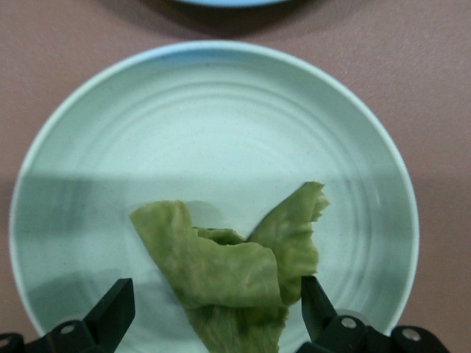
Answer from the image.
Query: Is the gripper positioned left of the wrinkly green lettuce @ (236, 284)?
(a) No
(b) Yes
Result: b
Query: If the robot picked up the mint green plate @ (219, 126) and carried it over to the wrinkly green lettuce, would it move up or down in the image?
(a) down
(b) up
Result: a
